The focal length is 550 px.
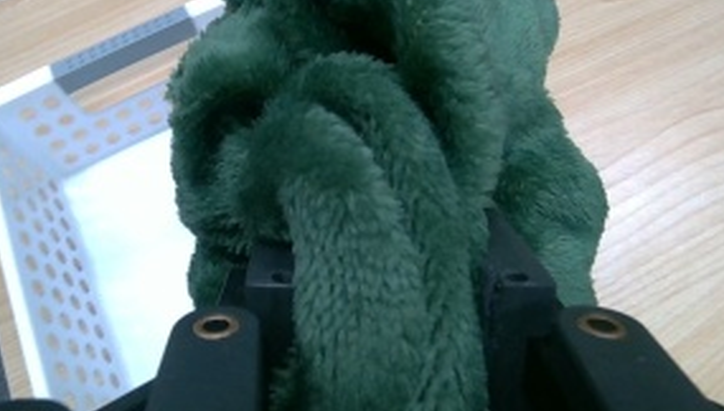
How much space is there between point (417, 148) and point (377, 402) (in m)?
0.033

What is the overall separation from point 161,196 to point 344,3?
27.0cm

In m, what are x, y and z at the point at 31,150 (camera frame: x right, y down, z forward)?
(-0.188, -0.031, 0.297)

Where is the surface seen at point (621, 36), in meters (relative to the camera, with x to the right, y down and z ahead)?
(0.163, -0.107, 0.362)

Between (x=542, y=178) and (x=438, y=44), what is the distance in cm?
3.9

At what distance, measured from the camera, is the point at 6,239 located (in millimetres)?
236

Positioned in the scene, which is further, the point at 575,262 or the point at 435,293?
the point at 575,262

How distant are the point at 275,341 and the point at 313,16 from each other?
49 mm

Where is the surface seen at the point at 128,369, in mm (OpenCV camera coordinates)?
(-124, 87, 282)

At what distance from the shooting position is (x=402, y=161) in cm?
7.5

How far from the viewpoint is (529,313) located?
0.252 feet

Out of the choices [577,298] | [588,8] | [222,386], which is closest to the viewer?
[222,386]

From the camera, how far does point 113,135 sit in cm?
32.3

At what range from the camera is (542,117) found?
106mm

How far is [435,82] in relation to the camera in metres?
0.077

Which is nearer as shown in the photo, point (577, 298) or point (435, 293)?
point (435, 293)

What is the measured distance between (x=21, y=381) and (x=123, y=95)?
168 mm

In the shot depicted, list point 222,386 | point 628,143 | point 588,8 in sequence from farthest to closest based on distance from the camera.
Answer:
point 588,8, point 628,143, point 222,386

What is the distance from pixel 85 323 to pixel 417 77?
0.835ft

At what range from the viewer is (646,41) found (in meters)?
0.359

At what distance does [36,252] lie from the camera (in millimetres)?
255

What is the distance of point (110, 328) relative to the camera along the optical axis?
29.1 centimetres

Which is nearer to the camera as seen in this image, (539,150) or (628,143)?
(539,150)
